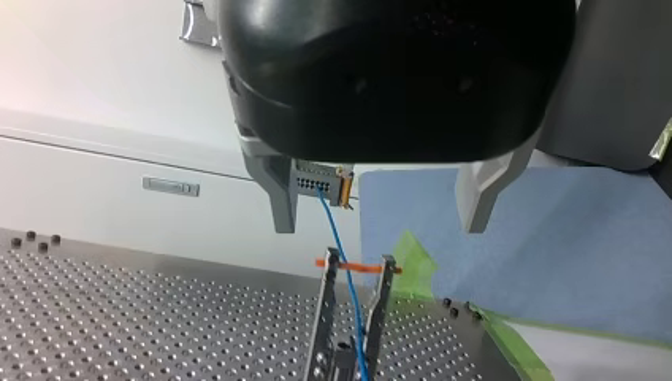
- camera depth of the forked post at <327, 316>: 21 centimetres
- camera distance difference the spot at pixel <576, 118> vs the spot at pixel <236, 327>: 71 centimetres
- additional distance the spot at pixel <154, 121> beyond the spot at pixel <221, 272>: 68 centimetres
- camera range to the spot at pixel <439, 250>: 92 centimetres
- camera-to-spot at pixel <80, 194> distance: 104 centimetres
